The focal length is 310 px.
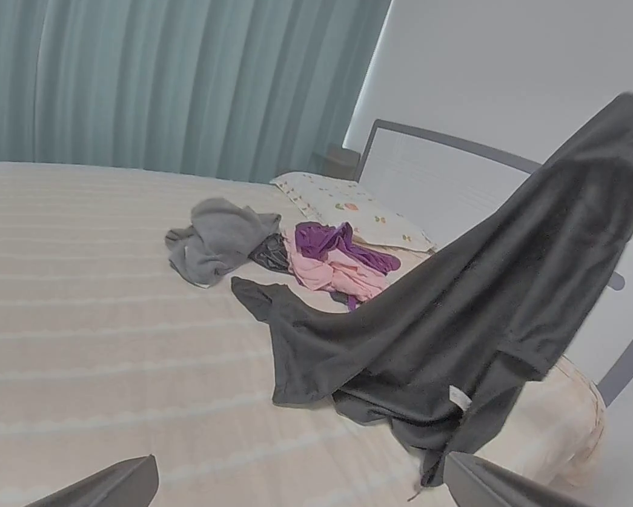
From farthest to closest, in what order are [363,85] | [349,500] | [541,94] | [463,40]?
[363,85], [463,40], [541,94], [349,500]

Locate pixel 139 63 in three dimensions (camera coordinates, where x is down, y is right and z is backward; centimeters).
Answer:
(-95.6, -83.5, -130.6)

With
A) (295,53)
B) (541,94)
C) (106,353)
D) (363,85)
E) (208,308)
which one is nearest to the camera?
(106,353)

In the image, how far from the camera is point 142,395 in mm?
306

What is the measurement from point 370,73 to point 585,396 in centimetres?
184.8

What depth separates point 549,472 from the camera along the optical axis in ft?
1.367

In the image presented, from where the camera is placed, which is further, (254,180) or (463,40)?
(254,180)

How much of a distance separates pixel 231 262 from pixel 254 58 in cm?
136.6

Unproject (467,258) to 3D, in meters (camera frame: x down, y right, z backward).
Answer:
(0.001, 0.147, -0.293)

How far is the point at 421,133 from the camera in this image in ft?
4.298

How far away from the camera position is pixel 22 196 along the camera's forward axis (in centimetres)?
70.2

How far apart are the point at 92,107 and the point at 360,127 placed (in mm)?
1421

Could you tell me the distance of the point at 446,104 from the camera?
1.220 m

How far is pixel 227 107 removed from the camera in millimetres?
1581

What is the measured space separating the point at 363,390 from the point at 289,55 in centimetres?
175.4

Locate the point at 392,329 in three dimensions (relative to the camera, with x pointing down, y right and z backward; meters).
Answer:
(0.082, 0.085, -0.337)

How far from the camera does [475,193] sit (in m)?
1.043

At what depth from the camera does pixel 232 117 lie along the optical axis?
162.4 cm

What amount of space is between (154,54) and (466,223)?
62.22 inches

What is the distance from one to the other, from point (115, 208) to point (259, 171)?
1137 mm

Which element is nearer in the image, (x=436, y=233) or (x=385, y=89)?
(x=436, y=233)

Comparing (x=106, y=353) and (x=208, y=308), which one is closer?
(x=106, y=353)

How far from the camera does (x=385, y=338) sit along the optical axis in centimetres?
33.9
